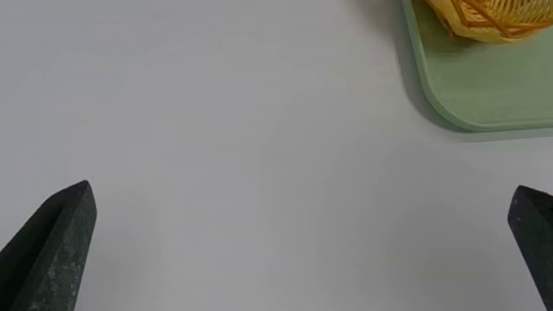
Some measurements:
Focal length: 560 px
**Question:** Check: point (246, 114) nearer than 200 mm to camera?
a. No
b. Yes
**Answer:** a.

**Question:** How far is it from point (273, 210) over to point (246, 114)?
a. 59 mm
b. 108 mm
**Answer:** a.

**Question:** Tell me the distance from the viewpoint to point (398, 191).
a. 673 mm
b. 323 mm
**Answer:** b.

